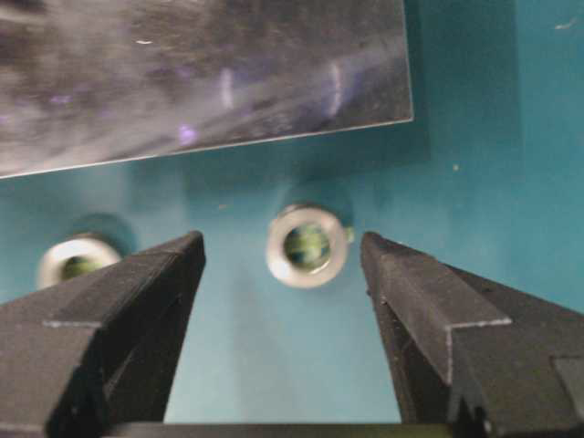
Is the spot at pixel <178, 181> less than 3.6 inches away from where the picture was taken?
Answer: no
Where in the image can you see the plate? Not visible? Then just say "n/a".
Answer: <202, 74>
